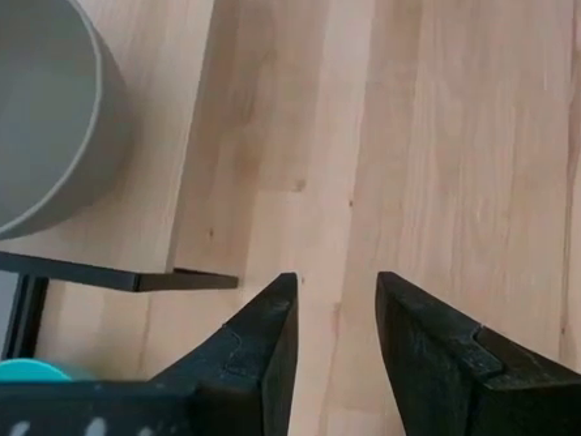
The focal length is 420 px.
From this vantage point, how far off is the surface at (41, 240), in cm?
28.2 centimetres

Which is closer to the camera if you compare the surface at (528, 206) and the surface at (93, 407)?
The surface at (93, 407)

How far away from the viewer does the surface at (423, 371) sit, in cm?
7.5 centimetres

Which is at a greater distance from the camera, the surface at (270, 233) or the surface at (85, 28)?
The surface at (270, 233)

Where along the depth axis is the surface at (50, 98), counting from the camera, in cm?
27.4 centimetres

Q: distance between the surface at (41, 240) and the surface at (270, 233), in cm?
19.2 centimetres

